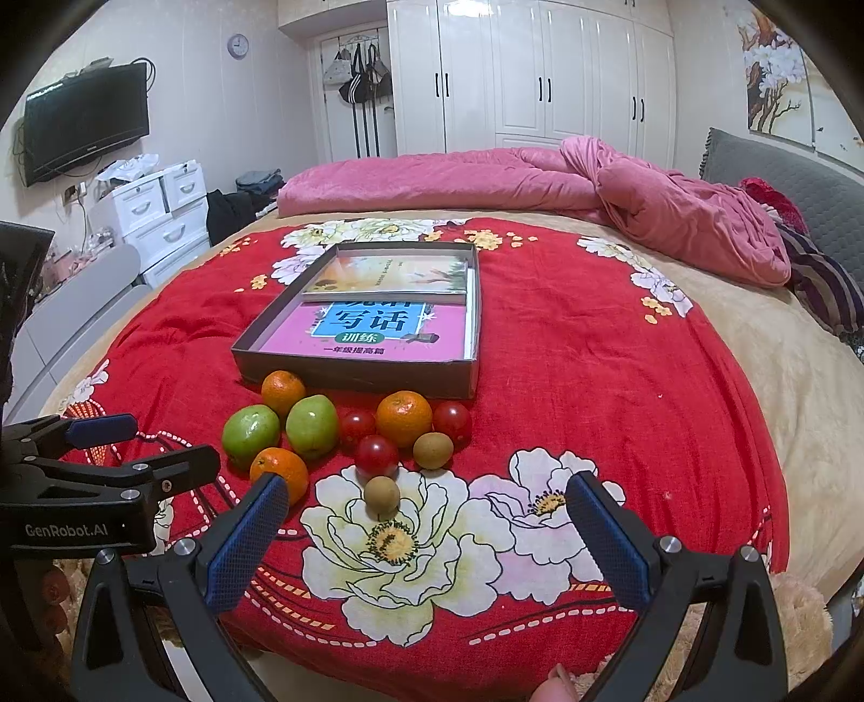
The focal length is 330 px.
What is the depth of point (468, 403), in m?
0.26
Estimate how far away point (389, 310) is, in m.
0.37
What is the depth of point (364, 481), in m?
0.22
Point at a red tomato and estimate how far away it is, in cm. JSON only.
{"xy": [451, 418], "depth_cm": 23.3}
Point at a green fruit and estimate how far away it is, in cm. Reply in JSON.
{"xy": [313, 420], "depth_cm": 22.7}
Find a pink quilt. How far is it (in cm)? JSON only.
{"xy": [598, 193], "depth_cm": 63.4}
